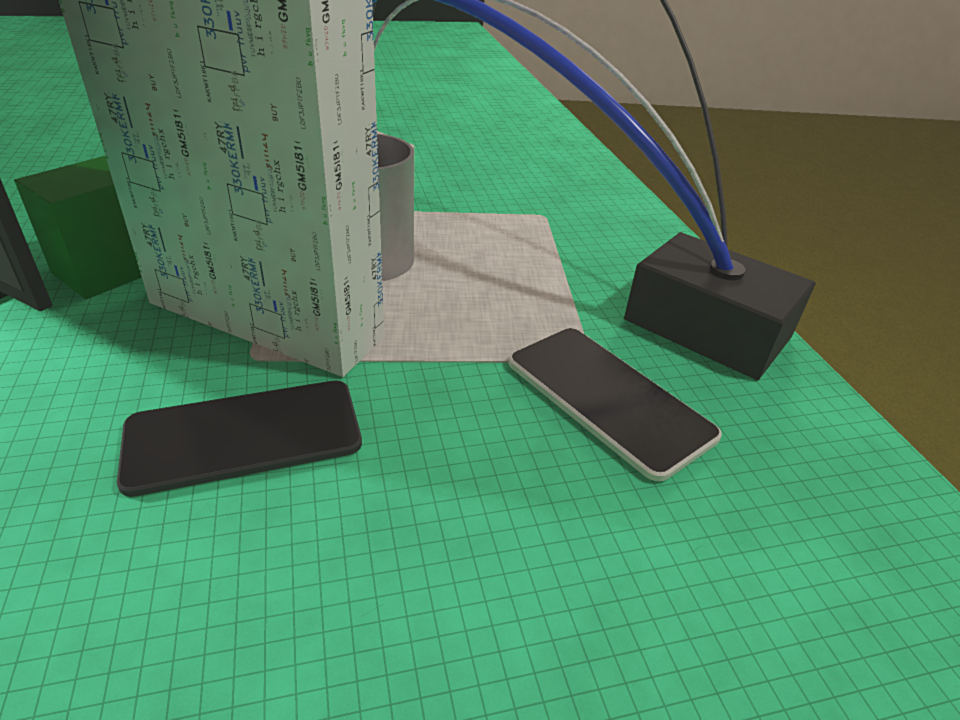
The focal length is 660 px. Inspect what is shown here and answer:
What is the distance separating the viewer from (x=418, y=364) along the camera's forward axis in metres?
0.516

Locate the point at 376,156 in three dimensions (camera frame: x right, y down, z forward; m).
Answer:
(-0.069, -0.136, 0.440)

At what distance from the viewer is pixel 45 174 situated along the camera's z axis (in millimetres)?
538

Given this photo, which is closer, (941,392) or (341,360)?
(341,360)

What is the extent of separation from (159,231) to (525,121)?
62.8 centimetres

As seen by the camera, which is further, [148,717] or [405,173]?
[405,173]

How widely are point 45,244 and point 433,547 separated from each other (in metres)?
0.433

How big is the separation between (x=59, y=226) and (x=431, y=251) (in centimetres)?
31.3

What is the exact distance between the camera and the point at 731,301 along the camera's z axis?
508 millimetres

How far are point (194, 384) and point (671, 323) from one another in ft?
1.245

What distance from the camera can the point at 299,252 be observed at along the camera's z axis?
44.1 cm

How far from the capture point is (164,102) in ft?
1.379

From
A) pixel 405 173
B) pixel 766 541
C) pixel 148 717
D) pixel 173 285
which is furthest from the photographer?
pixel 405 173

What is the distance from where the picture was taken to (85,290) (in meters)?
0.551

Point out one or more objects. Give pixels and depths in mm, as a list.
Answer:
- phone (616, 403): 479 mm

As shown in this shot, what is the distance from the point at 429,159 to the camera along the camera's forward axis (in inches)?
33.10

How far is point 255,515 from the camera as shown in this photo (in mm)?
394

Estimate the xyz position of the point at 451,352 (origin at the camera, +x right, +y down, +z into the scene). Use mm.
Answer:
(-23, -6, 527)
